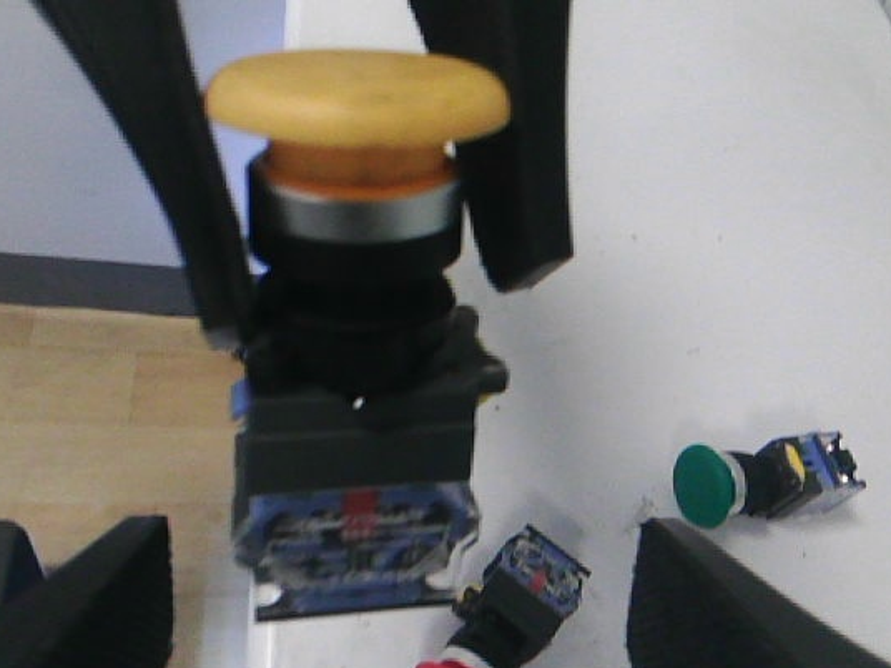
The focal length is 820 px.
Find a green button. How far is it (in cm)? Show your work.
Position in the image: (703, 482)
Opposite edges: (704, 446), (704, 525)
Span in pixels = 525 − 446 = 79 px
True span ≈ 3.6 cm
Depth = focal length × true span ÷ span in pixels = 820 × 3.6 ÷ 79 = 37.4 cm
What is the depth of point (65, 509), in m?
1.090
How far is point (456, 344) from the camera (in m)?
0.119
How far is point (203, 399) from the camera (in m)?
1.204
